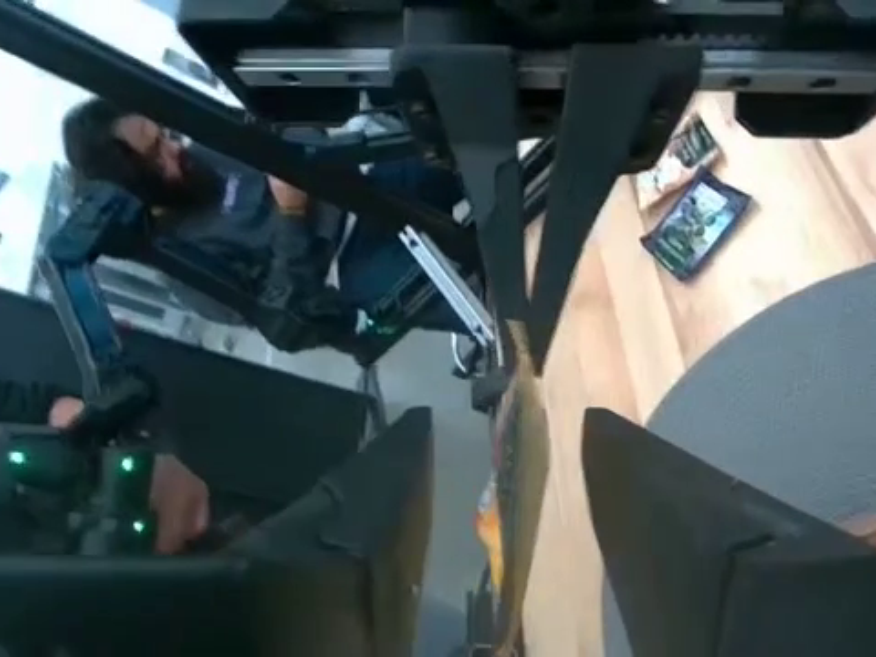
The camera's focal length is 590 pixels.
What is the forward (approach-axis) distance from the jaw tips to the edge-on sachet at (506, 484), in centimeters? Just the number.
1.2
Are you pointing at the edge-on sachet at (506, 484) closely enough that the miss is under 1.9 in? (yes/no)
yes
